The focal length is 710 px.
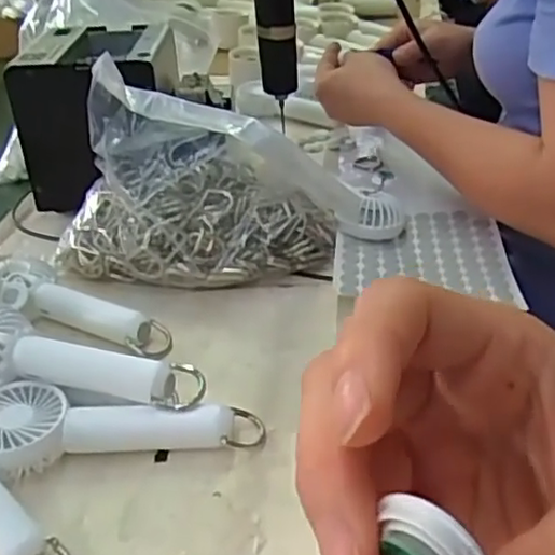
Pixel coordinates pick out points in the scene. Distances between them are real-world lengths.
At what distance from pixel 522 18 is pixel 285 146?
0.726 ft

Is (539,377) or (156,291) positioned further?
(156,291)

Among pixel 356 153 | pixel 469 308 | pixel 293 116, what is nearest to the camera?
pixel 469 308

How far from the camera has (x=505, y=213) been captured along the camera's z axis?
0.52 m

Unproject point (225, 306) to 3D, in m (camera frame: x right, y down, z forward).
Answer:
(-0.038, 0.021, 0.542)

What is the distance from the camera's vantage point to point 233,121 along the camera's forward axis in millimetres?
511

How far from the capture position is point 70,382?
0.43 metres

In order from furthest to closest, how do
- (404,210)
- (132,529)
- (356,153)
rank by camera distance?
(356,153) → (404,210) → (132,529)

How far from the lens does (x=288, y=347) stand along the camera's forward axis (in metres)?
0.49

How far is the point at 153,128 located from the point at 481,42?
0.947ft

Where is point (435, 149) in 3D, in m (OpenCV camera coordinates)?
(0.131, -0.106, 0.576)

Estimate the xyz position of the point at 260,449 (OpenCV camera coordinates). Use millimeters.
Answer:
(-9, 98, 422)

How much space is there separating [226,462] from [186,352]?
4.21 inches

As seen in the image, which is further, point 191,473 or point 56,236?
point 56,236

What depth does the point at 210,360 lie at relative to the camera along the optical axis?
49.5 centimetres

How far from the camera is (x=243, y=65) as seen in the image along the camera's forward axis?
883mm

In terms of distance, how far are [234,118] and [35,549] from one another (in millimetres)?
301

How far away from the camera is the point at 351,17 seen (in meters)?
1.01

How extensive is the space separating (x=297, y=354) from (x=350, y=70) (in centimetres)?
31.9

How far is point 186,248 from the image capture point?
529 mm

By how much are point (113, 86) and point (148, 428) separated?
280 millimetres

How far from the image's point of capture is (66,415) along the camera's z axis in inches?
16.51

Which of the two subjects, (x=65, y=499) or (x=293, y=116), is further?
(x=293, y=116)
